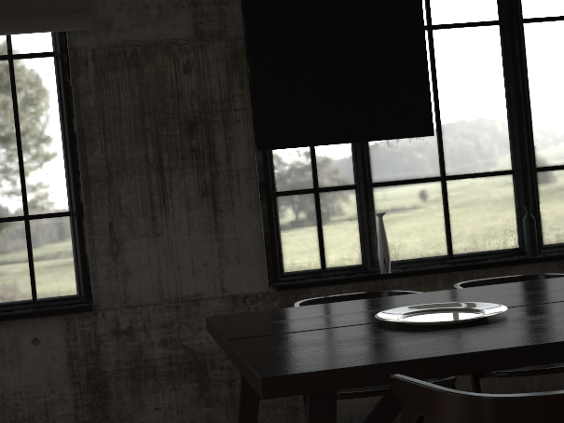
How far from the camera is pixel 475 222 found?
19.1 feet

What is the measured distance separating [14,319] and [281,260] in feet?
5.79

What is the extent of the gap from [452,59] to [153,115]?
2.10 m

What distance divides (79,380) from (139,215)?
1.12m

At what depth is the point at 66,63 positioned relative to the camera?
524 cm

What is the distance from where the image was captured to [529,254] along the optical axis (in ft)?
18.9

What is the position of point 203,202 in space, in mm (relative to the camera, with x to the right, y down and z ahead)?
(-509, -57, 5342)

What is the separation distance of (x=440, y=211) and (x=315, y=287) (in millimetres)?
1036

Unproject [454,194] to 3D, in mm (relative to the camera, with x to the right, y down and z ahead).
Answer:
(1180, -117, 5786)

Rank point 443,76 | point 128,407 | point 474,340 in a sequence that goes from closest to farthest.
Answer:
point 474,340, point 128,407, point 443,76

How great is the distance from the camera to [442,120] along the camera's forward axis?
5.77m

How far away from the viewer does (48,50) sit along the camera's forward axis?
5.26 meters

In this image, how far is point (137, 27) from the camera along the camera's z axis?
5.27 m

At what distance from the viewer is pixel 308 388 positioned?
2.57 meters

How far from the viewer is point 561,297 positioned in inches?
147

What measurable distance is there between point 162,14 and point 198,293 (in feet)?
5.97

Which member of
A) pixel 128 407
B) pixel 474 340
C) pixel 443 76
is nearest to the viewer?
pixel 474 340

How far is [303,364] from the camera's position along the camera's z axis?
2.70 m

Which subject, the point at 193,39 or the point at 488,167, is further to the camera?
the point at 488,167

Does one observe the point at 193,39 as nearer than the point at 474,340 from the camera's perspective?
No

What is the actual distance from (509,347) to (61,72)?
3573 millimetres

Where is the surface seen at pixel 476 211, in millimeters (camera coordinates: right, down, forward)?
(1338, -2, 5817)
